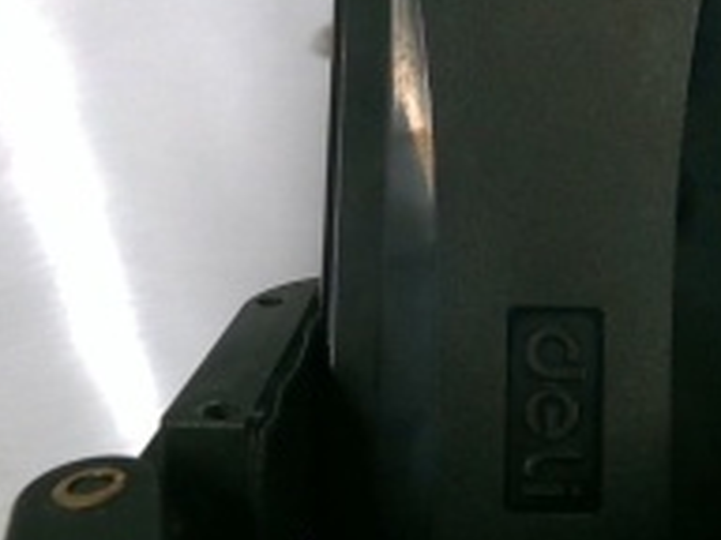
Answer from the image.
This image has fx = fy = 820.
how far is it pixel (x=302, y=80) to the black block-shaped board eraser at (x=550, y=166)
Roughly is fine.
about 5 cm
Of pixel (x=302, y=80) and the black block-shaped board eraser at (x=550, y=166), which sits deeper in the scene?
pixel (x=302, y=80)
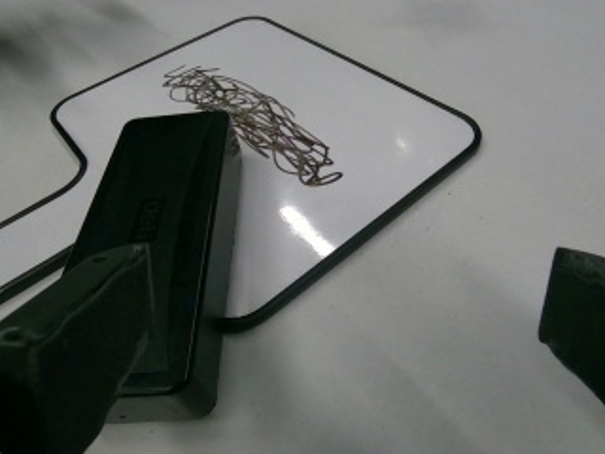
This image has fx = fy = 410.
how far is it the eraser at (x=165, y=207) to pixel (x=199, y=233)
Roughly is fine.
about 2 cm
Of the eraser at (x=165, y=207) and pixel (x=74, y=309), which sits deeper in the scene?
the eraser at (x=165, y=207)
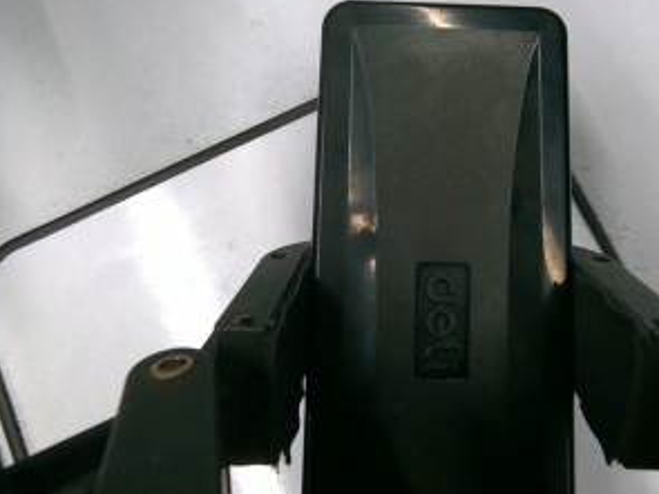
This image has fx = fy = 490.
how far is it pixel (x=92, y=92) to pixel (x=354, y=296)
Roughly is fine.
about 12 cm
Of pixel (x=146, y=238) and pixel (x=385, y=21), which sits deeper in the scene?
pixel (x=146, y=238)
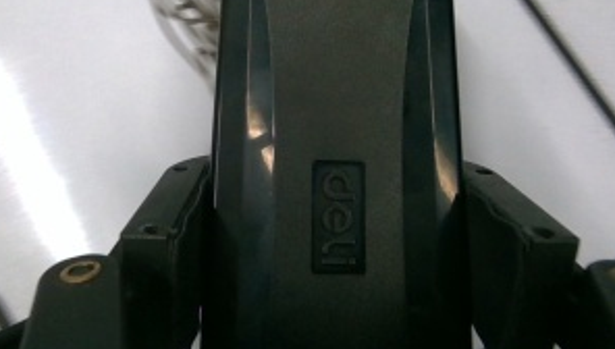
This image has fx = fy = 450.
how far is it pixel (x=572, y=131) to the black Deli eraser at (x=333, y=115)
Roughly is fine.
about 8 cm
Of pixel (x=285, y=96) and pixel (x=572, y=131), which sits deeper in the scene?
pixel (x=572, y=131)
